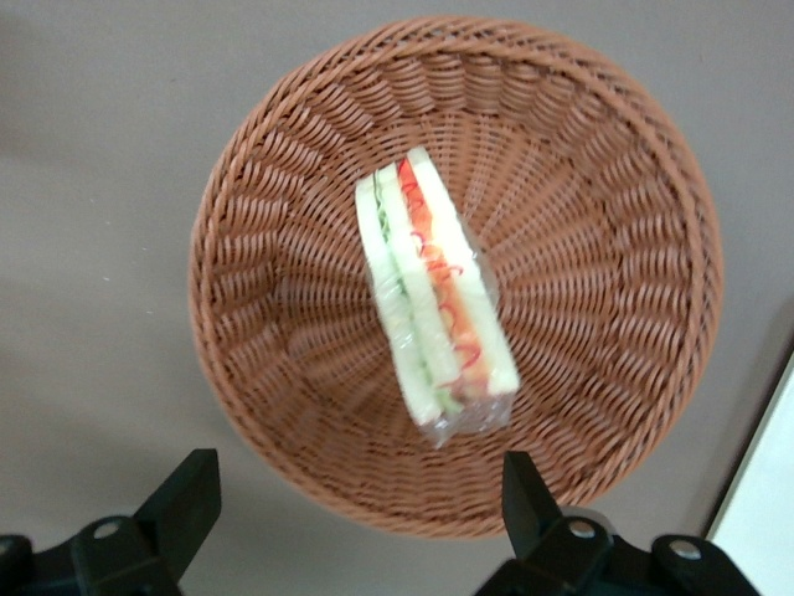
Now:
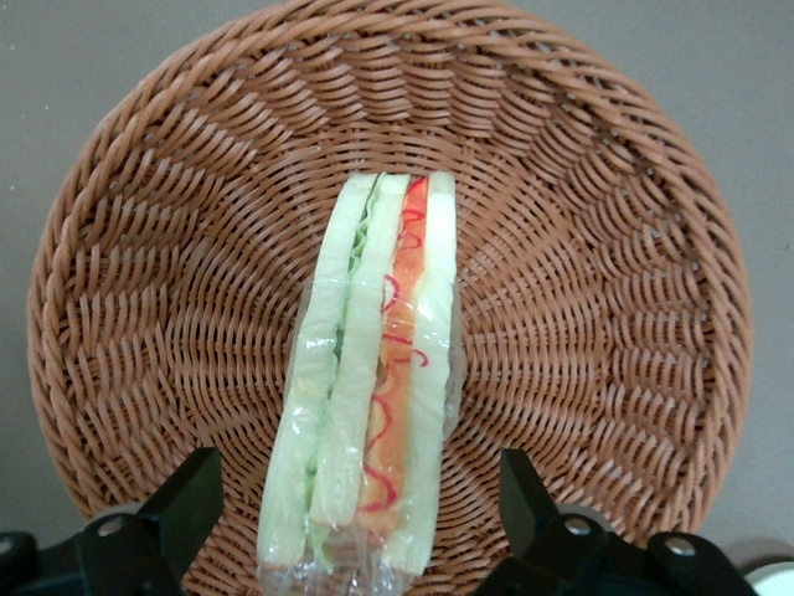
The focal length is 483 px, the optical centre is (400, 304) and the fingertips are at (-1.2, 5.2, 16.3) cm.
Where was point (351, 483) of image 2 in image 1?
[449, 357]
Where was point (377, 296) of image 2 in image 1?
[412, 248]
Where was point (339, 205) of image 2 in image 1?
[360, 207]
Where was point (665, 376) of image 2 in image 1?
[661, 271]
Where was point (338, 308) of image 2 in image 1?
[391, 268]
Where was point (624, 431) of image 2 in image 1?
[635, 323]
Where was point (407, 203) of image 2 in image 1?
[402, 181]
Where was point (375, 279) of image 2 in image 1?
[405, 239]
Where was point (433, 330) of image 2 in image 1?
[457, 249]
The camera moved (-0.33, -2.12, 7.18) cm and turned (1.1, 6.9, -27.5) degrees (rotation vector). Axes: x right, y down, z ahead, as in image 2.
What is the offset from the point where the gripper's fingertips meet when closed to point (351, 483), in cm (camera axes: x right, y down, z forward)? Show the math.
Match in image 1: (449, 357)
Lens distortion: small
Without the rotation = (449, 357) rotated by (-1.1, -6.9, 27.5) degrees = (361, 369)
Disparity in y = 369 − 483 = -114 px
Pixels from centre = 369 − 304 = 65 px
Depth = (focal length × move down − pixels from centre × move ahead) / disparity = (483 × (-2.12) − 65 × 7.18) / (-114) = (-1023.96 − 466.7) / (-114) = -1490.66 / (-114) = 13.1 cm
Right of the camera = (x − centre x) × depth / focal length = (351 − 400) × 13.1 / 483 = -1.3 cm
Down from the camera = (y − centre y) × depth / focal length = (483 − 304) × 13.1 / 483 = 4.9 cm
Offset = (right, down, depth) − fingertips = (-1.3, 4.9, 13.1) − (-1.2, 5.2, 16.3) = (-0.1, -0.3, -3.2) cm
Between the fingers? maybe
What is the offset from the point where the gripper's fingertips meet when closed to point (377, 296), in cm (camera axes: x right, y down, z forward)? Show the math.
Match in image 1: (412, 248)
Lens distortion: small
Without the rotation = (412, 248) rotated by (-1.1, -6.9, 27.5) degrees = (378, 255)
Disparity in y = 255 − 296 = -41 px
Pixels from centre = 255 − 304 = -49 px
Depth = (focal length × move down − pixels from centre × move ahead) / disparity = (483 × (-2.12) − (-49) × 7.18) / (-41) = (-1023.96 − (-351.82)) / (-41) = -672.14 / (-41) = 16.4 cm
Right of the camera = (x − centre x) × depth / focal length = (377 − 400) × 16.4 / 483 = -0.8 cm
Down from the camera = (y − centre y) × depth / focal length = (296 − 304) × 16.4 / 483 = -0.3 cm
Offset = (right, down, depth) − fingertips = (-0.8, -0.3, 16.4) − (-1.2, 5.2, 16.3) = (0.4, -5.5, 0.1) cm
Between the fingers? no
